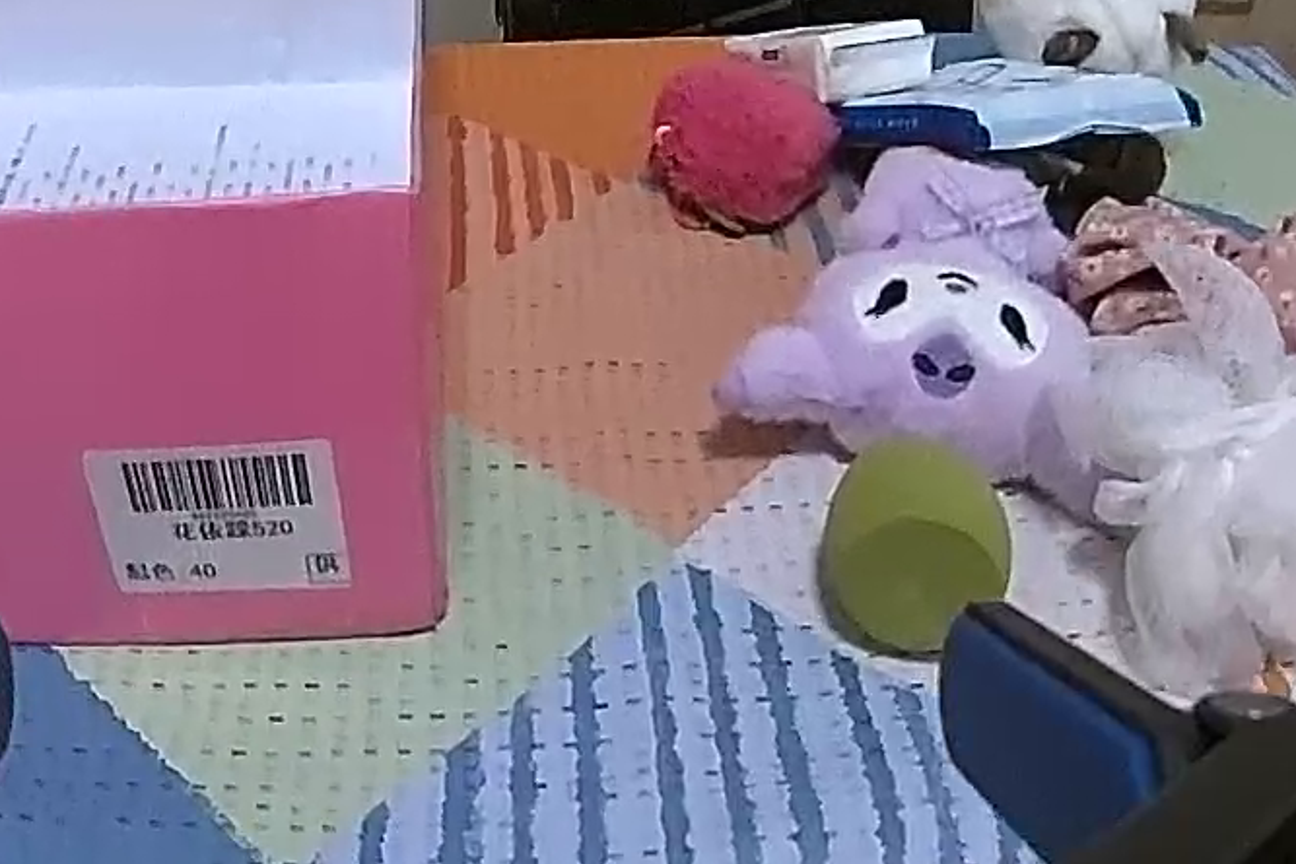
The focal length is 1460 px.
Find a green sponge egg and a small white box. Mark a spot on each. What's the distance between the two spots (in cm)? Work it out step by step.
Green sponge egg: pixel (914, 538), depth ≈ 27.9 cm
Small white box: pixel (834, 47), depth ≈ 44.7 cm
Difference in the image plane ≈ 12.8 cm
Depth difference = 44.7 - 27.9 = 16.8 cm
Straight-line distance = sqrt(difference in the image plane^2 + depth difference^2) = sqrt(12.8^2 + 16.8^2) = 21.1 cm
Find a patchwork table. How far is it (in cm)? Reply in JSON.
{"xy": [560, 321], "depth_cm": 40.6}
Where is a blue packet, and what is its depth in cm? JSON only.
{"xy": [1007, 105], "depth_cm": 38.7}
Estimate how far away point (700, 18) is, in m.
1.03
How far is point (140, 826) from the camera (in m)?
0.26
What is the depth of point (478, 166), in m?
0.48
